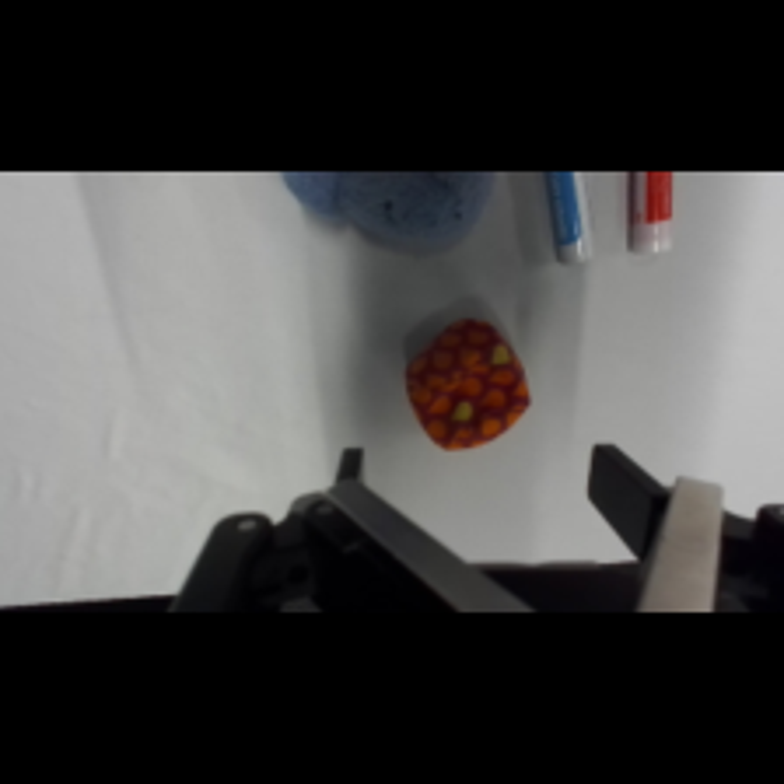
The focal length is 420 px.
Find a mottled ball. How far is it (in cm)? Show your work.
Pixel: (467, 383)
Edge pixels: (421, 420), (513, 350)
Apparent size = √((513 - 421)² + (420 - 350)²) = 116 px
Physical size ≈ 6.0 cm
Distance from the camera = focal length × physical size / apparent size = 420 × 6.0 / 116 = 21.7 cm
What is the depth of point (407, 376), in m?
0.23
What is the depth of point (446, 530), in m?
0.31
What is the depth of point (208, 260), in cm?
24.4
